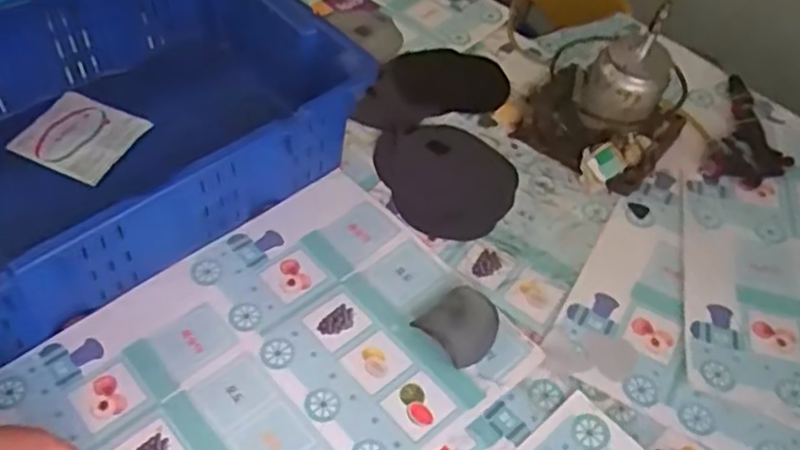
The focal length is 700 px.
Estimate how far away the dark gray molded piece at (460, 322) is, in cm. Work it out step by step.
Edges: (436, 301), (490, 350)
Physical span ≈ 8.5 cm
Span in the image = √((490 - 436)² + (350 - 301)²) = 73 px
Depth = focal length · physical span / span in the image = 700 · 8.5 / 73 = 81.5 cm
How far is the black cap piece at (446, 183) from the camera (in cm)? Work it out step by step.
Edges: (378, 175), (518, 175)
Physical span ≈ 20.7 cm
Span in the image = 518 - 378 = 140 px
Depth = focal length · physical span / span in the image = 700 · 20.7 / 140 = 103.5 cm
